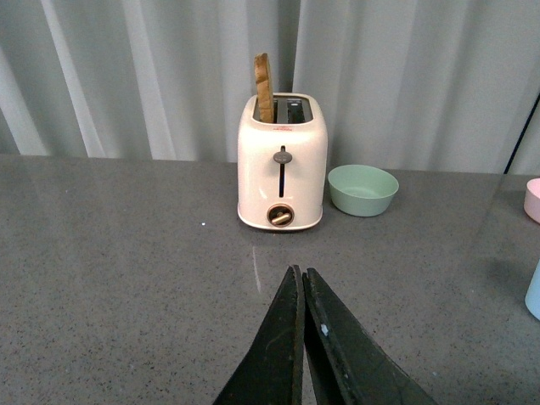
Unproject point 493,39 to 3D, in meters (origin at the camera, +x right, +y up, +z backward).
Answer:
(0.394, 0.287, -0.598)

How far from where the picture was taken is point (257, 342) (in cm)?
6.7

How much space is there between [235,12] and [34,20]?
1.236 feet

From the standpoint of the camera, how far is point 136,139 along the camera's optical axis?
0.759 metres

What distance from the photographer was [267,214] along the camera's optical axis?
1.611 feet

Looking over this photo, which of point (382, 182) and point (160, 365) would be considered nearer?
point (160, 365)

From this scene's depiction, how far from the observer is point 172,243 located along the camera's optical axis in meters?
0.506

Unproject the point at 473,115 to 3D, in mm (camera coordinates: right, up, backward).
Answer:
(404, 172, -671)

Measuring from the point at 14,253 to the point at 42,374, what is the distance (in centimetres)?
23.5

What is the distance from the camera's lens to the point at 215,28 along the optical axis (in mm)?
617

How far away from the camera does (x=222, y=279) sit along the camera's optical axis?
0.440 meters

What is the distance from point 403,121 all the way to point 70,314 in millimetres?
653

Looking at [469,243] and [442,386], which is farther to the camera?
[469,243]

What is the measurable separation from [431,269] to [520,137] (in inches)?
17.37

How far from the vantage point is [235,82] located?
648mm

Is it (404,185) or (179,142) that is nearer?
(404,185)

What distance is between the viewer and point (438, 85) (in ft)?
2.123
